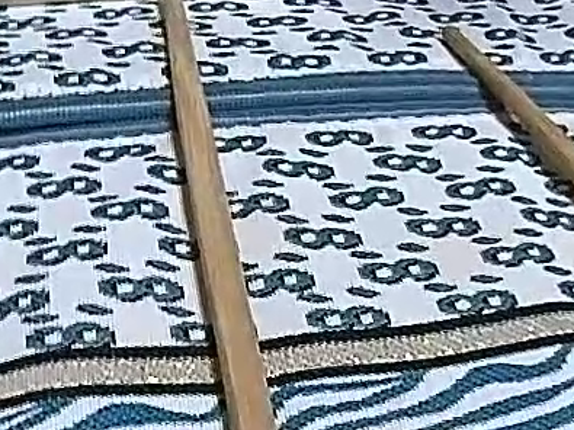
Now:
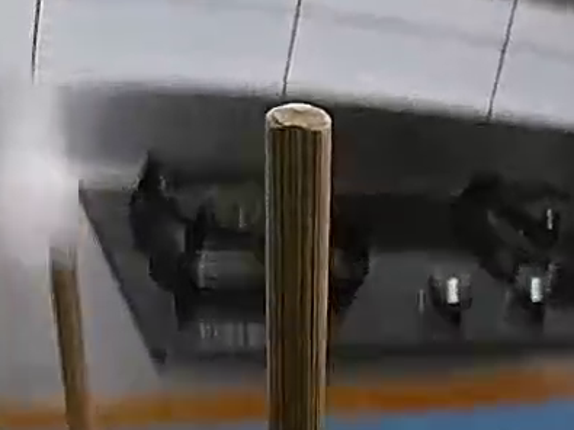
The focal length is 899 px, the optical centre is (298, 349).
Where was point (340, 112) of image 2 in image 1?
out of view
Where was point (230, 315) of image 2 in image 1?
out of view
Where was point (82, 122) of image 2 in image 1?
out of view
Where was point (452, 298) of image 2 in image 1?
out of view
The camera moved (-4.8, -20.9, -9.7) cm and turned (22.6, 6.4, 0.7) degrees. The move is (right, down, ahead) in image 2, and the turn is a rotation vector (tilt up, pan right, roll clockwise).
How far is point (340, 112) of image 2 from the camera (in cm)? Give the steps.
In image 1: out of view, so can't triangulate
Depth ≈ 116.1 cm
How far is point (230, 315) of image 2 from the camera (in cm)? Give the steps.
In image 1: out of view, so can't triangulate
Depth ≈ 81.3 cm
